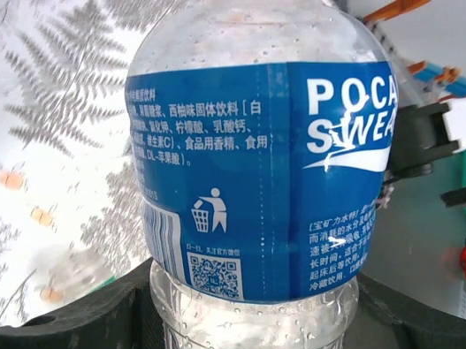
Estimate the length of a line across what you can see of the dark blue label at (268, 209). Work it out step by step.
True size ~ 4.5 cm
Edge pixels: (259, 64), (275, 301)
Size in the image = sqrt((275 - 259)**2 + (301 - 64)**2) = 238 px
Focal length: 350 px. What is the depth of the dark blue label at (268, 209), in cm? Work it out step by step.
Depth = focal length * true size / size in the image = 350 * 4.5 / 238 = 6.6 cm
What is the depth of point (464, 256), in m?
0.727
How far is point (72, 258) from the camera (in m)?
0.288
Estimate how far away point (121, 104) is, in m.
0.332
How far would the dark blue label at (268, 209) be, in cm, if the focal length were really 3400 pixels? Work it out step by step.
Depth = focal length * true size / size in the image = 3400 * 4.5 / 238 = 64.3 cm
